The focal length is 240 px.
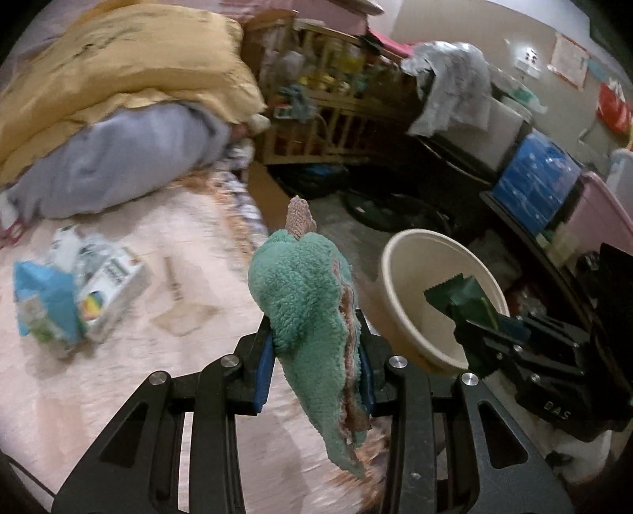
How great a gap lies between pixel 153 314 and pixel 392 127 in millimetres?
1331

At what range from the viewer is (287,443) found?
0.151 metres

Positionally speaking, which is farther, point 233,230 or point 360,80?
point 360,80

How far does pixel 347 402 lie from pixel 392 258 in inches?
12.67

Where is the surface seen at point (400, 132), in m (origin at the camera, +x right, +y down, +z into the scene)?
(0.463, -0.661, 1.104)

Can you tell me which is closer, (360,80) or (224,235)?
(224,235)

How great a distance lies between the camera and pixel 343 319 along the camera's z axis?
0.294ft

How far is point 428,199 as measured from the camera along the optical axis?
129.9 centimetres

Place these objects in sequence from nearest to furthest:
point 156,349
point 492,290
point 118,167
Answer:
point 156,349, point 118,167, point 492,290

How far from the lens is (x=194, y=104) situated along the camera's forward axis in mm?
279

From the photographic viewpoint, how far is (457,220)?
1.273 m

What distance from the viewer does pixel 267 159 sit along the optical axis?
0.965 meters

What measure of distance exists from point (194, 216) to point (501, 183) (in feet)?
3.466

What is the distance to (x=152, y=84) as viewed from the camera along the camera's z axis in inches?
8.87

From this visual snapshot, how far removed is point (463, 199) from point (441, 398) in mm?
1390

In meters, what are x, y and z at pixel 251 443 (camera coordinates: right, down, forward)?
(-0.048, 0.144, 0.145)

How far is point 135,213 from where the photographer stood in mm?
289

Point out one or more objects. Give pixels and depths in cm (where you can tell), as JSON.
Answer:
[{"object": "grey bedding", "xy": [118, 169], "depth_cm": 22.8}, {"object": "blue packet", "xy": [45, 300]}, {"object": "green fuzzy cloth", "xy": [304, 300], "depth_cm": 9.4}, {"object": "bed", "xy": [118, 375], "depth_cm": 15.7}]
